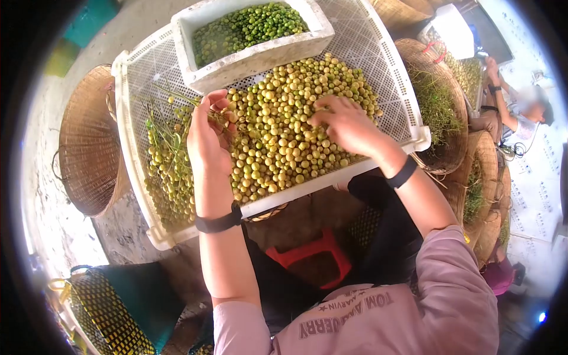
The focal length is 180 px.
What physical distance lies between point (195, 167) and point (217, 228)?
0.093m

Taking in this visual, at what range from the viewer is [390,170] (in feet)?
0.908

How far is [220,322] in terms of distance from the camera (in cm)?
20.9

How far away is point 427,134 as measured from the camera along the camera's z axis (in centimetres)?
38.6

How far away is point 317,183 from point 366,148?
0.142 m

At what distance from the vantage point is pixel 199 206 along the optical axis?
9.24 inches

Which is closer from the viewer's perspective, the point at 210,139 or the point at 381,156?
the point at 210,139

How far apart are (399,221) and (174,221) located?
26.49 inches

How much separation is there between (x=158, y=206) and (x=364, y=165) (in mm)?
536

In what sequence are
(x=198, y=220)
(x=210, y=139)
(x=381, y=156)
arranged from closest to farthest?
(x=210, y=139)
(x=198, y=220)
(x=381, y=156)

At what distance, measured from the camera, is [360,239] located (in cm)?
84.0

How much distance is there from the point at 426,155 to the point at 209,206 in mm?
839

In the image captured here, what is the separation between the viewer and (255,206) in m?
0.386

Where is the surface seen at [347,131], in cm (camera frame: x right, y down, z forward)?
(11.2, -8.4, 30.3)

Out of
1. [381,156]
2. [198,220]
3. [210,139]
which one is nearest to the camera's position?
[210,139]

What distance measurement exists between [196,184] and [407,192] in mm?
344

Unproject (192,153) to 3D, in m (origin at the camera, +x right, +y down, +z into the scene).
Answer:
(-0.122, -0.033, 0.220)

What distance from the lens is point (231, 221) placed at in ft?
0.859

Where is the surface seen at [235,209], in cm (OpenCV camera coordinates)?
(-7.5, 4.8, 27.1)

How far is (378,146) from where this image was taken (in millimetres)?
278

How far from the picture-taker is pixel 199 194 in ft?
0.758
